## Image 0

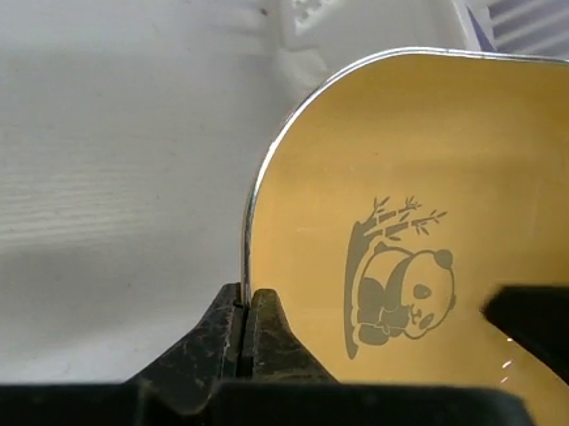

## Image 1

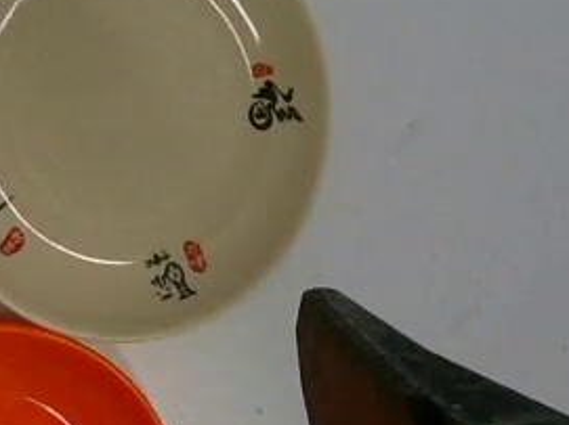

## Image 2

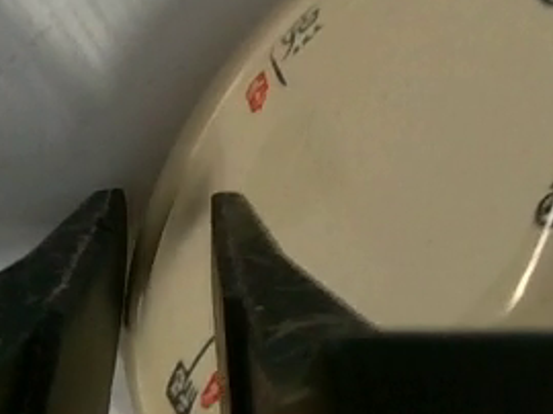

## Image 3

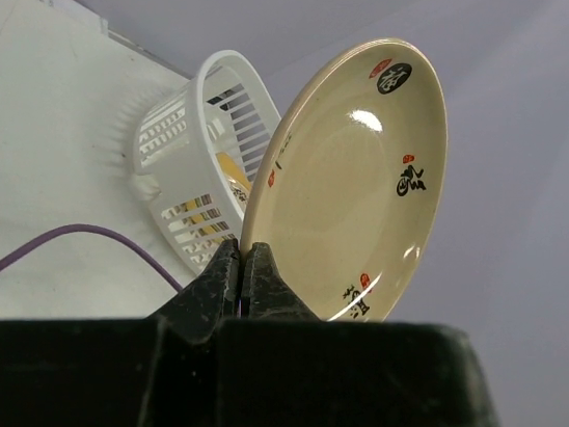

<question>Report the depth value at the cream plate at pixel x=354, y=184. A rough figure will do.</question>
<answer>207 mm</answer>
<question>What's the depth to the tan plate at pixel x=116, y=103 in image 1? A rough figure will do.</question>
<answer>274 mm</answer>
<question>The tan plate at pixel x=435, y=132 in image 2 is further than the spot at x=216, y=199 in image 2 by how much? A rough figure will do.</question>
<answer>40 mm</answer>
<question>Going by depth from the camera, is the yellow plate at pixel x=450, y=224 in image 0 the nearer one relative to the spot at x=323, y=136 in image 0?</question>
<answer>no</answer>
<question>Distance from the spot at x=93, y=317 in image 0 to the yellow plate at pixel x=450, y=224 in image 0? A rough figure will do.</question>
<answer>202 mm</answer>
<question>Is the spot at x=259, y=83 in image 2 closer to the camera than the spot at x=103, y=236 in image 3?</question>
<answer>yes</answer>
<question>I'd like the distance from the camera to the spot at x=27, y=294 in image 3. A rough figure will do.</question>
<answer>410 mm</answer>
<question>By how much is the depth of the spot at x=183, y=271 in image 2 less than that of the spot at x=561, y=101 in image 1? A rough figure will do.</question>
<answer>251 mm</answer>
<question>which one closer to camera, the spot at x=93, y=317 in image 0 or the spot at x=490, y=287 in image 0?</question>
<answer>the spot at x=490, y=287 in image 0</answer>
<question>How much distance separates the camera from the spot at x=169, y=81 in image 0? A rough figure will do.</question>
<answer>340 mm</answer>
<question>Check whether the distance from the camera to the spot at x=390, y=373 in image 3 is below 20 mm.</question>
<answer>no</answer>
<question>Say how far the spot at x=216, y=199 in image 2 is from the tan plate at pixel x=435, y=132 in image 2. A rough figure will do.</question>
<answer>62 mm</answer>
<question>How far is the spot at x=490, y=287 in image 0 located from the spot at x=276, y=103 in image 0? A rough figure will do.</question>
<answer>252 mm</answer>
